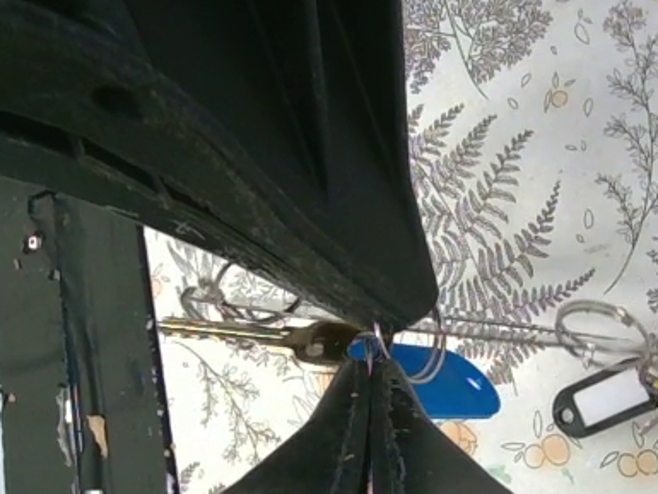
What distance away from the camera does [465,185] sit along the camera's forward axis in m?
0.348

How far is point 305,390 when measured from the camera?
364 millimetres

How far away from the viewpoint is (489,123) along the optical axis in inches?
13.74

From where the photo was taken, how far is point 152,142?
10.5cm

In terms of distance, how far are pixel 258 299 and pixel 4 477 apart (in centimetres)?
19.8

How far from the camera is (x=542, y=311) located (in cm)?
31.7

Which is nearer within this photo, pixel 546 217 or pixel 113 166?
pixel 113 166

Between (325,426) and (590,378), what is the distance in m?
0.228

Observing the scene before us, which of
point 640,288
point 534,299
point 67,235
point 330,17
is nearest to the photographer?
point 330,17

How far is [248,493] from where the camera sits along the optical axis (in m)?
0.080

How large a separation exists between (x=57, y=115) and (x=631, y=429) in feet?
0.865

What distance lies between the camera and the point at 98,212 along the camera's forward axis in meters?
0.455

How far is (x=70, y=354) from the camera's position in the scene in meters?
0.442

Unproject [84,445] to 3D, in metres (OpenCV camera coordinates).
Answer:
(-0.138, 0.113, 0.422)

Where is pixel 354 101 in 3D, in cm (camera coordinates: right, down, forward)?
(0.5, -2.7, 14.1)

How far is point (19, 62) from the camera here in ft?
0.282

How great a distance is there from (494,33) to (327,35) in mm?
243

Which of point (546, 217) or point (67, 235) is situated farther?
point (67, 235)

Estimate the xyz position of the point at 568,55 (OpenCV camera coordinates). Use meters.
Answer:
(0.110, -0.088, 0.338)

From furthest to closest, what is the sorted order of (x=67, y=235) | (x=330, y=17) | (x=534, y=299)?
(x=67, y=235) > (x=534, y=299) > (x=330, y=17)

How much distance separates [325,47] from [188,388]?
0.967 feet

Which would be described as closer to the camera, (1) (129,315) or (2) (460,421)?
(2) (460,421)

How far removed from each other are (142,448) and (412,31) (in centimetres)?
26.3
